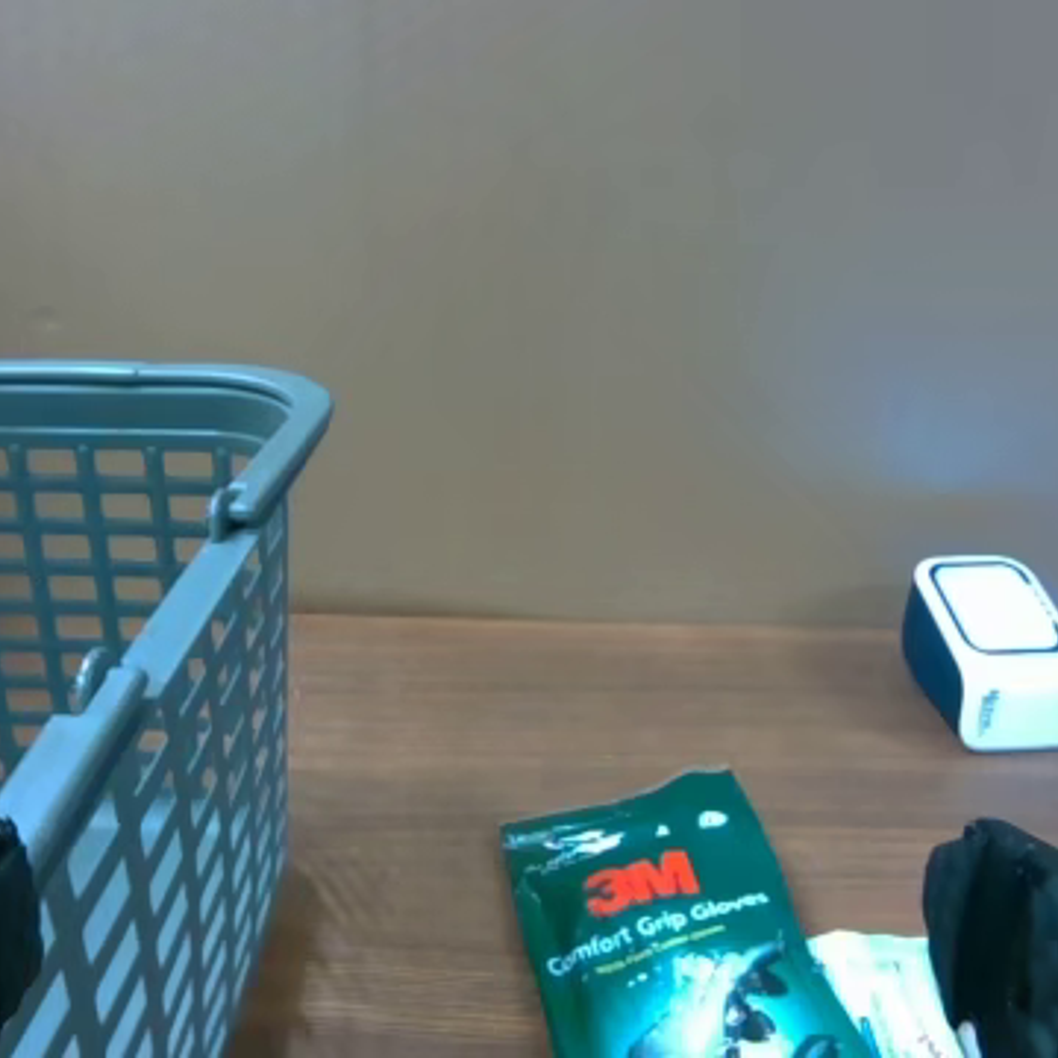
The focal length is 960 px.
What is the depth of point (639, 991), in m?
0.434
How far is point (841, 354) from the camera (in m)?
0.681
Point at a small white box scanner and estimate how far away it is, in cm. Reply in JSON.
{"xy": [994, 650], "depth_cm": 62.4}
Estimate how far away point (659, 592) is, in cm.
77.6
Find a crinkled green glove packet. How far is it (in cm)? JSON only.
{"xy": [665, 944], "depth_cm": 45.0}
